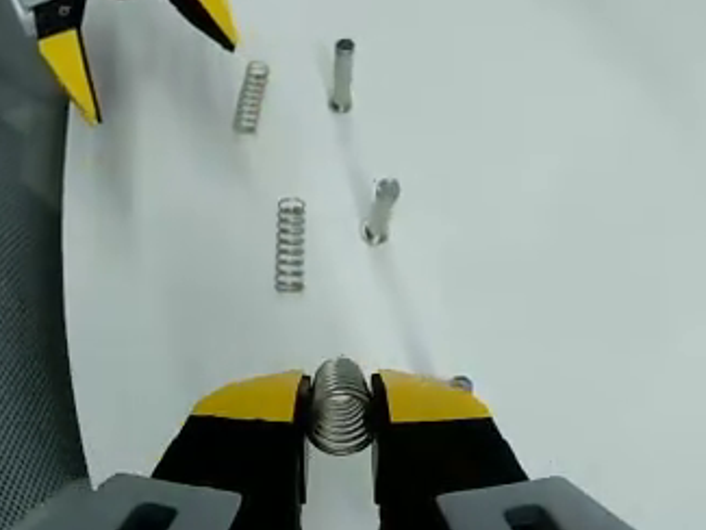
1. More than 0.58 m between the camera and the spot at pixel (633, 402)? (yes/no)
No
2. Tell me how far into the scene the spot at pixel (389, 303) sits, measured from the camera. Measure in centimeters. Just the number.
25.7
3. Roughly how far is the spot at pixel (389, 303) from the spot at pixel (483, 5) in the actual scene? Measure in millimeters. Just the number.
275
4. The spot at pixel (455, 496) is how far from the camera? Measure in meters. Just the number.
0.065
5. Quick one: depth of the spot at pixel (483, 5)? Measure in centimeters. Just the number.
34.4
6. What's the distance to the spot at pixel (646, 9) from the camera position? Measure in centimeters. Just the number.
37.4
